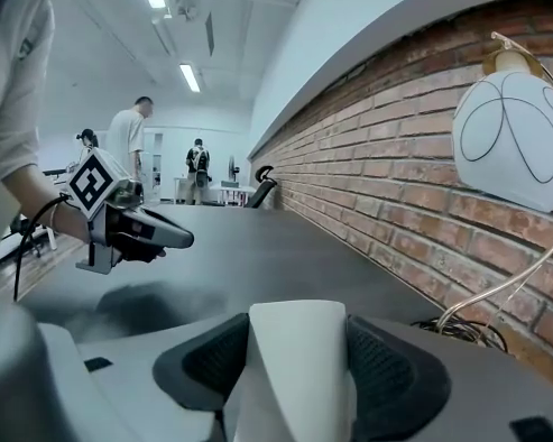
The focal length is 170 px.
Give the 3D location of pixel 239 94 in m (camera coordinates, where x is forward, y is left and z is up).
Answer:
(4.082, 1.070, 3.421)

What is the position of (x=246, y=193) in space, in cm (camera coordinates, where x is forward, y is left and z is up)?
(229.8, 41.2, 37.4)

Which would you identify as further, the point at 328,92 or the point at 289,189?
the point at 289,189

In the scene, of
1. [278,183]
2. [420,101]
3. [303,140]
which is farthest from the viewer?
[278,183]

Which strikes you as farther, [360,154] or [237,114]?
[237,114]

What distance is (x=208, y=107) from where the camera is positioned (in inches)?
161.60

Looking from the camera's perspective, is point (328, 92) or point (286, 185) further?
point (286, 185)

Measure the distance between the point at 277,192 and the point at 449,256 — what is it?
1452 mm

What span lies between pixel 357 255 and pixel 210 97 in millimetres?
5411

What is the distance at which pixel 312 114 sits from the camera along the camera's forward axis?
92.3cm

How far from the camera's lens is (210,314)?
0.215 meters

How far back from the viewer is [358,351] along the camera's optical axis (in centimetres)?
6.7

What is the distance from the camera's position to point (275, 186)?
1697 millimetres

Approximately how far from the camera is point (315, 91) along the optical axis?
743 mm

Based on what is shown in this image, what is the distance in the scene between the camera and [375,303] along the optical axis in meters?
0.253

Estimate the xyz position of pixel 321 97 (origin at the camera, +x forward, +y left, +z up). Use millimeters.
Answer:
(817, -230, 697)

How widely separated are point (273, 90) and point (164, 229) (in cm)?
188.0

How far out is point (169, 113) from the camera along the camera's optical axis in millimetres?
3950

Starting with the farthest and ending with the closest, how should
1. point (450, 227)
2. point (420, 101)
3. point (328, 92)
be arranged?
point (328, 92) > point (420, 101) > point (450, 227)

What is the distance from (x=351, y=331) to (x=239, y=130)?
16.865ft

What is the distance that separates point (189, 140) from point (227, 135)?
1.046m

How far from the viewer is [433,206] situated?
0.900ft

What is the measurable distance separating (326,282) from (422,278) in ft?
0.737
